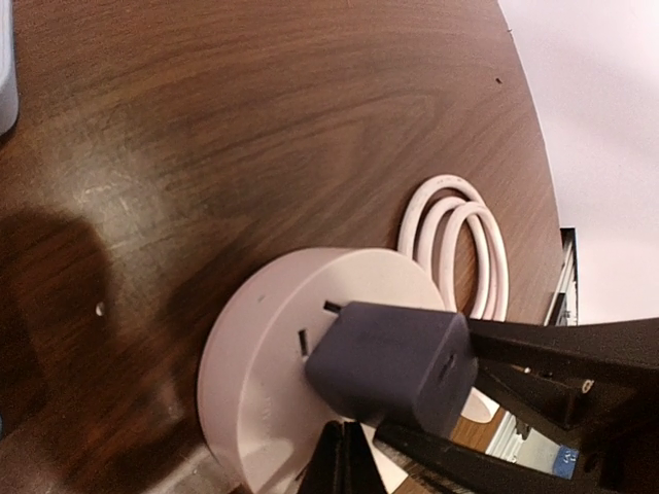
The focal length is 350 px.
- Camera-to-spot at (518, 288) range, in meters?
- 0.280 m
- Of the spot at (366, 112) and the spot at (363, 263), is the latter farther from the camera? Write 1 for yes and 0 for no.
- 0
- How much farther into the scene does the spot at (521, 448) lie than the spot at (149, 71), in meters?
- 0.242 m
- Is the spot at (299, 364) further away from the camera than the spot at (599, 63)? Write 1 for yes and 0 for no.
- 0
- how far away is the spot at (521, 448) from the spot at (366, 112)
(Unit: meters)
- 0.395 m
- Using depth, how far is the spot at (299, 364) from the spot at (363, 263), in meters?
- 0.036 m
